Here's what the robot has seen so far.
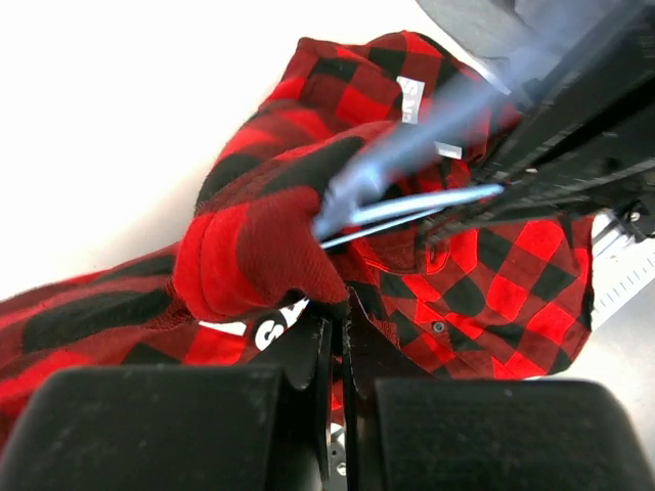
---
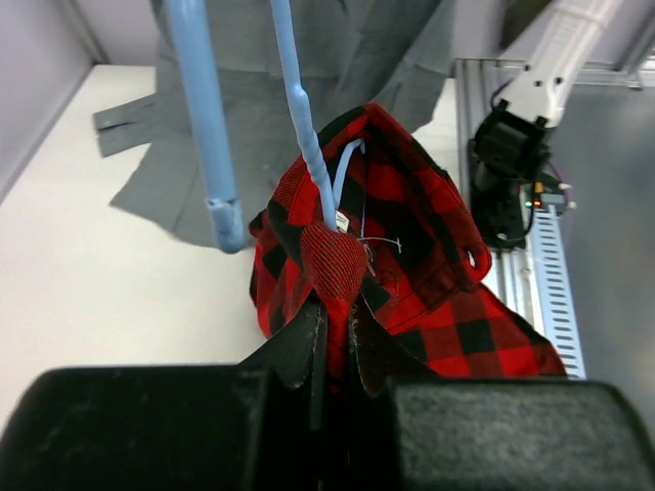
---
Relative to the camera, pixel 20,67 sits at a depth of sixty-seven centimetres.
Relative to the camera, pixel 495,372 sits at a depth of forty-four centimetres.
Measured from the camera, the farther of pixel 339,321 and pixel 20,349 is pixel 20,349.
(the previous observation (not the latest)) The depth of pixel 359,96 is thirty-seven centimetres.
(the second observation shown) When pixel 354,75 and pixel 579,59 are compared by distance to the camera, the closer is pixel 579,59.
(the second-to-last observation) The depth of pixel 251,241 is eleven centimetres.
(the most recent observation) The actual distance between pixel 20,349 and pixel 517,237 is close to sixty-five centimetres.
